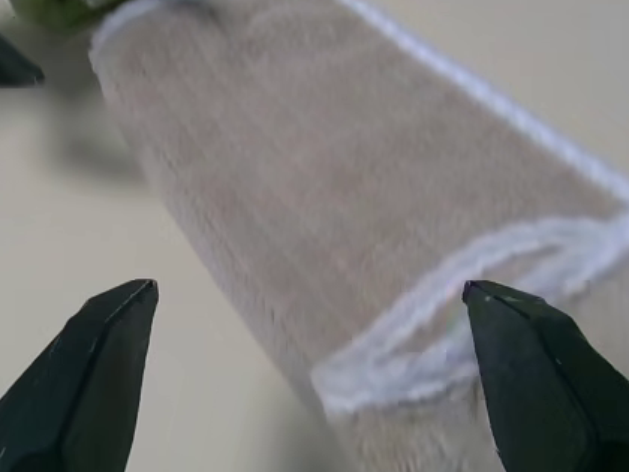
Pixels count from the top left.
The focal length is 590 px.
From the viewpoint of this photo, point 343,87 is 242 mm away.
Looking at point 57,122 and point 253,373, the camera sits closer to point 253,373.
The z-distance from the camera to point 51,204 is 231 mm.
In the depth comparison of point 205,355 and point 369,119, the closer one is point 205,355.
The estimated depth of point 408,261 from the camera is 187 mm.
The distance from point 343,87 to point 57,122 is 130 mm.
